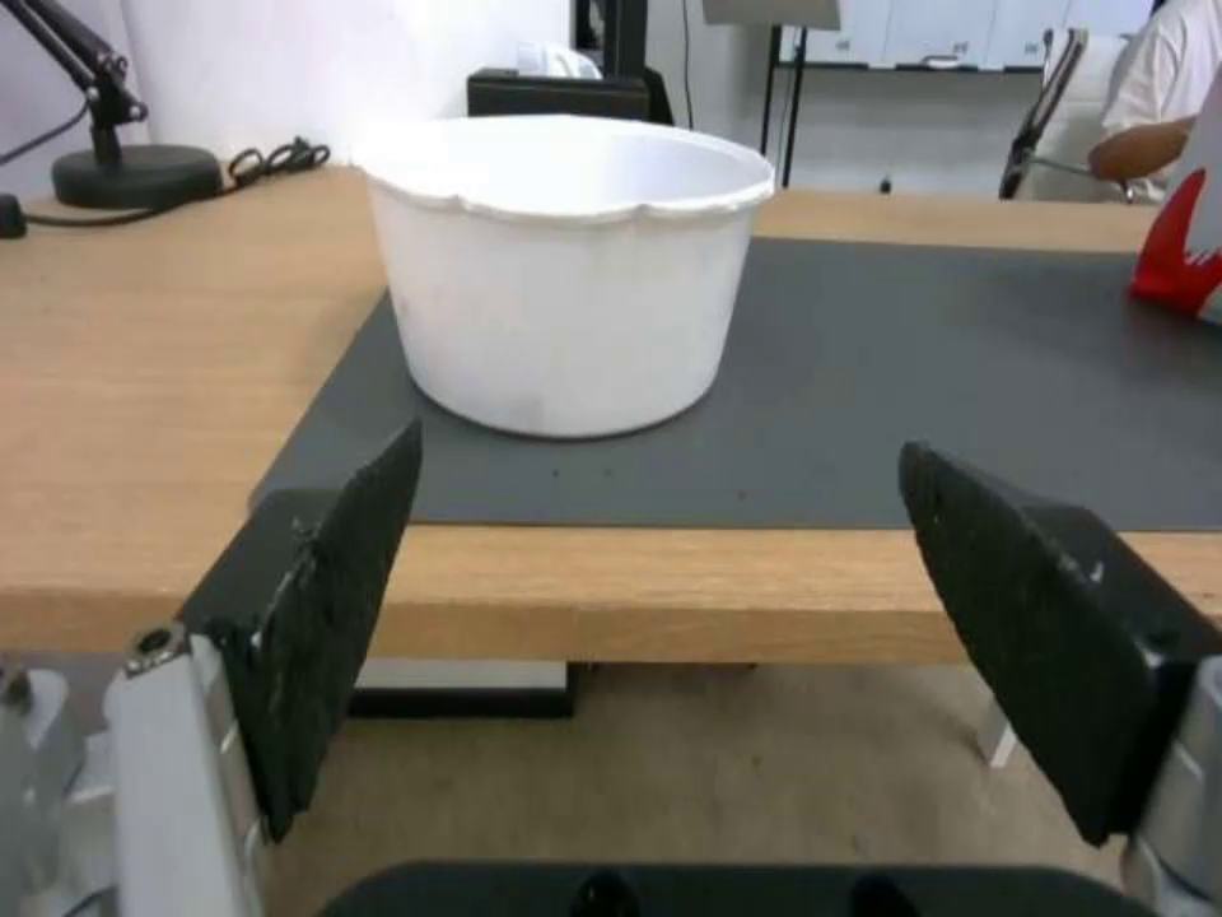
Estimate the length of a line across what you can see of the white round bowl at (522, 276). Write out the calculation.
True span ~ 18.2 cm
Opposite edges: (388, 276), (740, 276)
Span in the image = 740 - 388 = 352 px
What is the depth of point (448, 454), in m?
0.307
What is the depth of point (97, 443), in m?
0.302
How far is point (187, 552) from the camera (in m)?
0.250
